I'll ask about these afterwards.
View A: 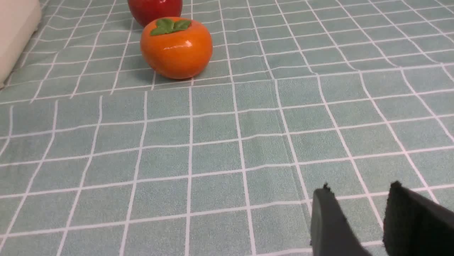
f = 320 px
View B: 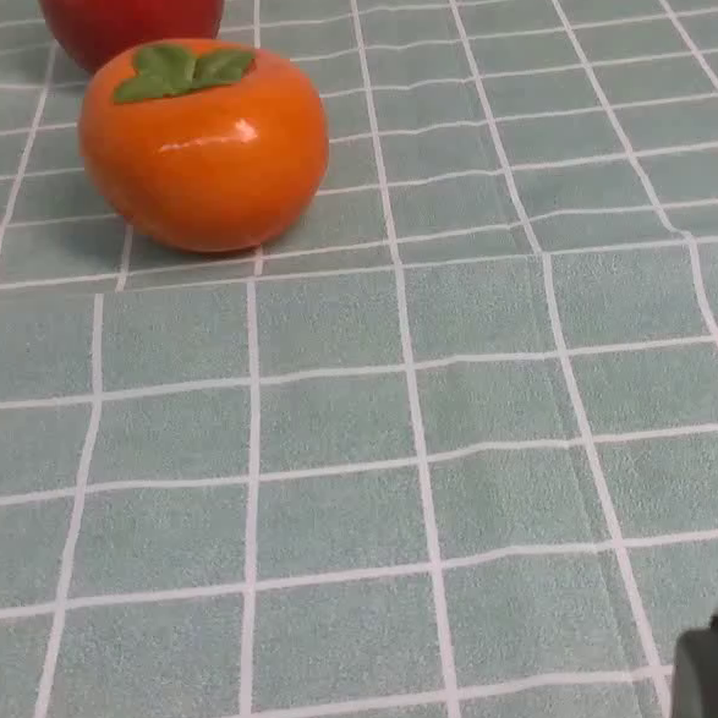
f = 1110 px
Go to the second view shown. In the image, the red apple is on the left.
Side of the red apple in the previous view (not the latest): left.
